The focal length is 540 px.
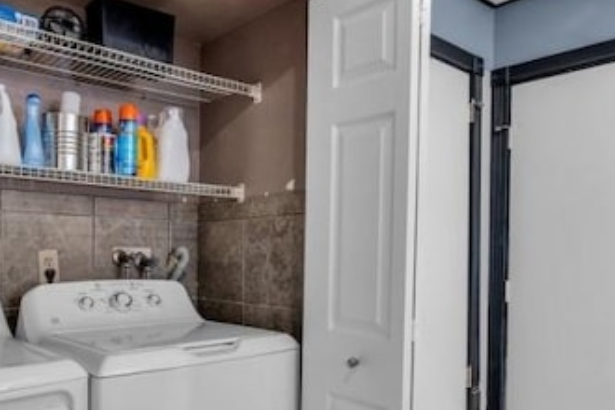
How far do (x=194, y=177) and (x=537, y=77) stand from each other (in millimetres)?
1822

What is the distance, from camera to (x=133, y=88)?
6.72 ft

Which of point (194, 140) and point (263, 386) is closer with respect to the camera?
point (263, 386)

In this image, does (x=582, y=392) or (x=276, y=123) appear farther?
(x=582, y=392)

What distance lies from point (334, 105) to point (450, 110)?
1.30 metres

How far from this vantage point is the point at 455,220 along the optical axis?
2815 mm

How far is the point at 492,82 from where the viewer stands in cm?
307

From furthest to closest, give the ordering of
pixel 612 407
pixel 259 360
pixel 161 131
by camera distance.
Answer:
pixel 612 407, pixel 161 131, pixel 259 360

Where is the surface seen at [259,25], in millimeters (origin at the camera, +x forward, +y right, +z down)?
(2087, -185, -659)

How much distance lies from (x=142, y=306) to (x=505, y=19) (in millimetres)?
2425

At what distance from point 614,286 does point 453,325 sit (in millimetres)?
727

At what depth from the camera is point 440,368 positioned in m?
2.66

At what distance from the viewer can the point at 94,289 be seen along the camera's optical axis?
1.74m

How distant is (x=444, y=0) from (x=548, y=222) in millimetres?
1203

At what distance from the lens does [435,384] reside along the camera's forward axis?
262 cm

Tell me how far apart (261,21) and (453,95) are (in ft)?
3.95

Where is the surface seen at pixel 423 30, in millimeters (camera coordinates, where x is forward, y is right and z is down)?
(1547, 307, -461)

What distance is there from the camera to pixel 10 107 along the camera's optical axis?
5.26ft

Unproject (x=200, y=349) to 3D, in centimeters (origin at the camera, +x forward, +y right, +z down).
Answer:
(143, -29, 40)

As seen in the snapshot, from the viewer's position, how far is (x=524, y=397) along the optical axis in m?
2.79

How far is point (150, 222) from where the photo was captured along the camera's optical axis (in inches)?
83.3

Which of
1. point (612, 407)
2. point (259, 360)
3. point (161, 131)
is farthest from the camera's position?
point (612, 407)
